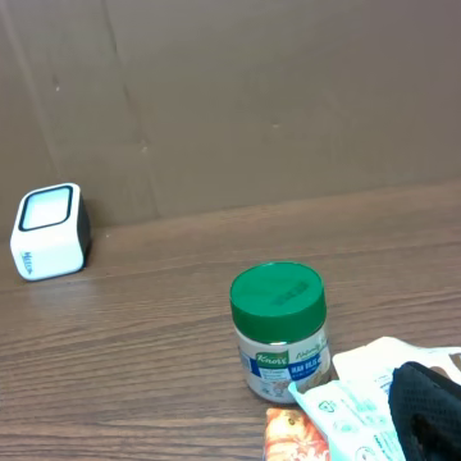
What's the distance between the gripper's fingertips and the packet at (345,405)?
[A] 18 cm [B] 9 cm
A
What's the distance between the gripper's fingertips and the green-lidded container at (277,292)?
[A] 11 cm [B] 19 cm [C] 6 cm
B
